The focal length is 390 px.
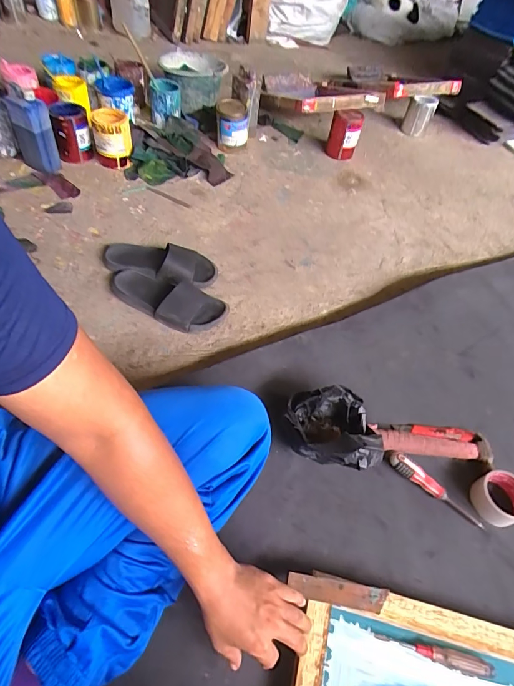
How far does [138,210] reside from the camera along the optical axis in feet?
3.469

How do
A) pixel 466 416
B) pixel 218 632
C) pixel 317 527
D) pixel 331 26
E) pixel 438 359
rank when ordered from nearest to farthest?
1. pixel 218 632
2. pixel 317 527
3. pixel 466 416
4. pixel 438 359
5. pixel 331 26

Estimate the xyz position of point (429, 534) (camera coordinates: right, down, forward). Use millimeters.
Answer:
(291, 322, 649)

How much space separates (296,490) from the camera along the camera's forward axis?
68.0 centimetres

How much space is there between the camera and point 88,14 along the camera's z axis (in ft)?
4.824

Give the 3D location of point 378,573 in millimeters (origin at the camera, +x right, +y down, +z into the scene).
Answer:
(193, 366, 610)

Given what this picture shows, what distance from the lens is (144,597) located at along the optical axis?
1.655ft

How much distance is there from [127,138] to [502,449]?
3.903 ft

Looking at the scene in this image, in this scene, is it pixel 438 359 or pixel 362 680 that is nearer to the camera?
pixel 362 680

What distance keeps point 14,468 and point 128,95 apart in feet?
3.682

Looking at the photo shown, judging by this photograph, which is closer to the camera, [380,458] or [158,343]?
[380,458]

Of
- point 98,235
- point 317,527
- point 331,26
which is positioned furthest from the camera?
point 331,26

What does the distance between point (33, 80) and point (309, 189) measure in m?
0.843

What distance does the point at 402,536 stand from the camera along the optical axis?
0.645 m

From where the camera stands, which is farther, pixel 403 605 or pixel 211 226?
pixel 211 226

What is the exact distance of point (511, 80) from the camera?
4.577 ft

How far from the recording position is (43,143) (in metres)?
1.001

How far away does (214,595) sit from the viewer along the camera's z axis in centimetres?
45.7

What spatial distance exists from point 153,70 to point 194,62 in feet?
0.467

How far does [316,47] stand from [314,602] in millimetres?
1882

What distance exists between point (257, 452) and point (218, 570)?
166 mm

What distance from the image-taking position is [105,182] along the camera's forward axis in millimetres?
1084

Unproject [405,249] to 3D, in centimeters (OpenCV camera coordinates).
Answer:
(44.0, -27.6, 115.0)
